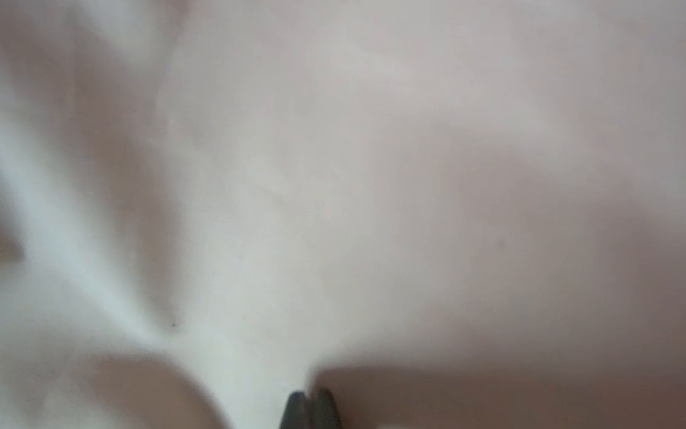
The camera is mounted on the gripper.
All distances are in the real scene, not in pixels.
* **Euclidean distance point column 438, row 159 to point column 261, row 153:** 4.0 centimetres.
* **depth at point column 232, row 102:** 9.4 centimetres.
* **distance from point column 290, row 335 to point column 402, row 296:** 2.9 centimetres.
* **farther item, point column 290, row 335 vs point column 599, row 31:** Point column 290, row 335.
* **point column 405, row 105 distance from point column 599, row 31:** 3.5 centimetres.
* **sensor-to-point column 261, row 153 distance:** 9.5 centimetres.
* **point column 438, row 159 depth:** 8.5 centimetres.
